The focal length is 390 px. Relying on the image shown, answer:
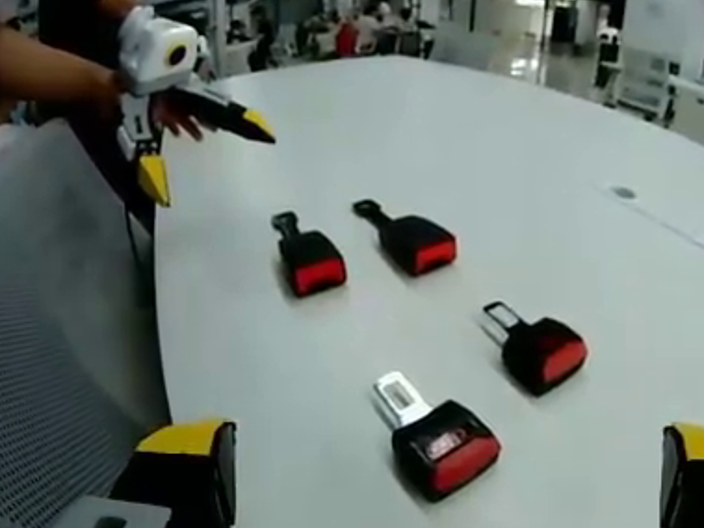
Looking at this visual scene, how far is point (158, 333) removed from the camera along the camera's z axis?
0.33 metres

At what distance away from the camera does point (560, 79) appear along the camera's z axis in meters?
4.25

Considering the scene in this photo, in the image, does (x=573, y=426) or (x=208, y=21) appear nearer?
(x=573, y=426)

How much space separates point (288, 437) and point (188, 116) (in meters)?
0.33

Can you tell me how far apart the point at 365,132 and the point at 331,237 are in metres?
0.38

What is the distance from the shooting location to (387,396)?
260mm

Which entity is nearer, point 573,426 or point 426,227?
point 573,426

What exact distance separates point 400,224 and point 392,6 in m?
6.49

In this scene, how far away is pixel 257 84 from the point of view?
4.188 feet

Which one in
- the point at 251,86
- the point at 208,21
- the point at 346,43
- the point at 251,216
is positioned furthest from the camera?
the point at 346,43

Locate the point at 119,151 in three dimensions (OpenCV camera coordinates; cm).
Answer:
(-25.3, -11.0, 35.5)

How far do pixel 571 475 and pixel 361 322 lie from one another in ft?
0.65

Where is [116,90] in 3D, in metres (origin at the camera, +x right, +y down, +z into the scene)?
(-0.253, -0.165, 0.324)

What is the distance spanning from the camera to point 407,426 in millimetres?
214

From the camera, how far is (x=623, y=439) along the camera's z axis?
20.0 cm

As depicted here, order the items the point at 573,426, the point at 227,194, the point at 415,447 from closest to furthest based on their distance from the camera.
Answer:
the point at 415,447
the point at 573,426
the point at 227,194

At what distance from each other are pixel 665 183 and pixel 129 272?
2.681 feet

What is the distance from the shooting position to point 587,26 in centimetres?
420.5

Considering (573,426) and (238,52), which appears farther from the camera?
(238,52)

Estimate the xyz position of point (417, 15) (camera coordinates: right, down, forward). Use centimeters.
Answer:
(79.2, -361.3, 488.9)

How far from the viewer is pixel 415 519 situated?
18.9cm

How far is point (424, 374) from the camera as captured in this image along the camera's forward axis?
0.27 metres

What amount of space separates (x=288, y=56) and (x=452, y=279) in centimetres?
567.3
